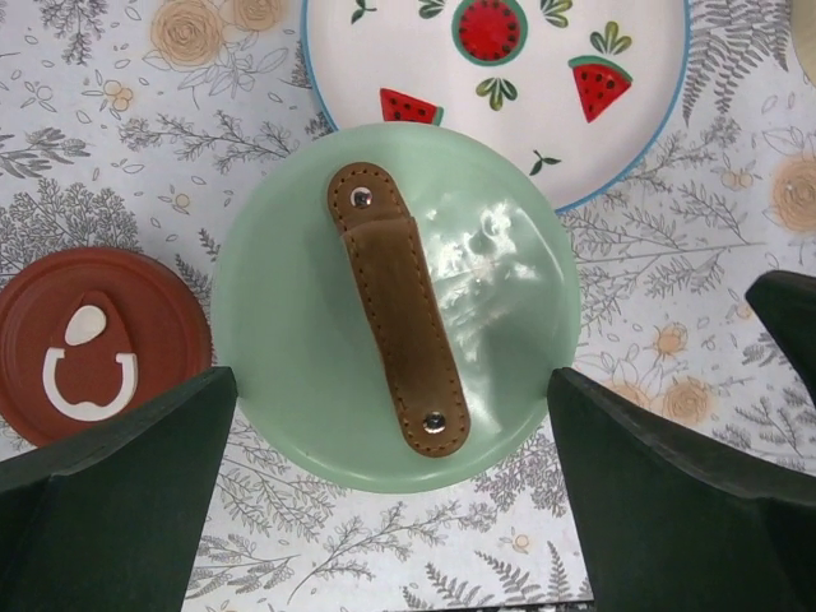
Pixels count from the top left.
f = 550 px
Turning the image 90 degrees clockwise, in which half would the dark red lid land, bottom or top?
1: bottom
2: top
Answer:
2
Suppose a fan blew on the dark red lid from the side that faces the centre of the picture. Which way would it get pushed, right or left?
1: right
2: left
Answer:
2
